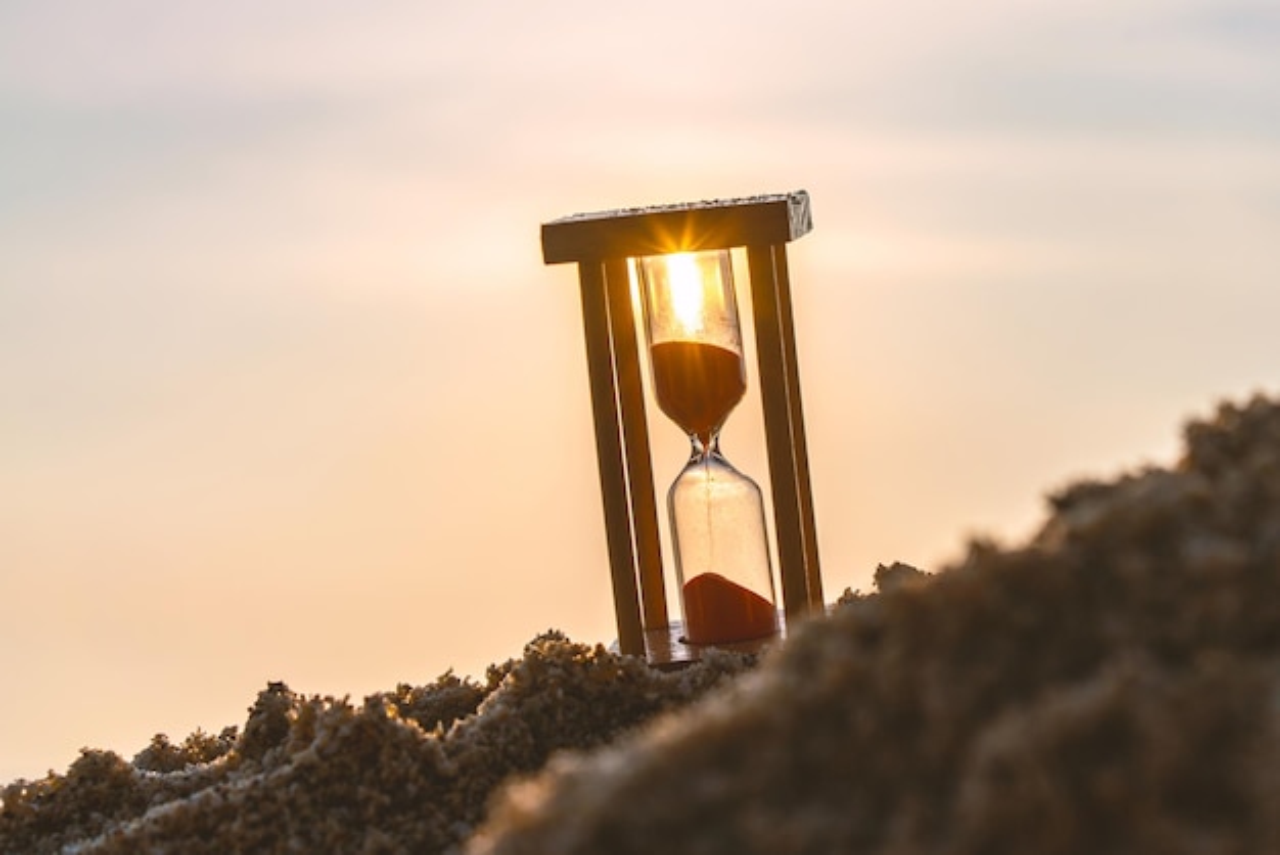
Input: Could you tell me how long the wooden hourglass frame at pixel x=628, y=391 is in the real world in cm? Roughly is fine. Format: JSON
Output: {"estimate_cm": 9}
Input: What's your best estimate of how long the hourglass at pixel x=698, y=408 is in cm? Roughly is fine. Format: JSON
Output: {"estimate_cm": 9}
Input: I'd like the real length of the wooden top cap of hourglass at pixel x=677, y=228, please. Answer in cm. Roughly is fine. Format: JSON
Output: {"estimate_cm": 5}
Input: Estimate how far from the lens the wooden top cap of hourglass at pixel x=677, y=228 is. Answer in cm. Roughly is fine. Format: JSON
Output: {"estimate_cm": 59}
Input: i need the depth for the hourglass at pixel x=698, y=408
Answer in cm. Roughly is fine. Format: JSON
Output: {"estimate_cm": 61}
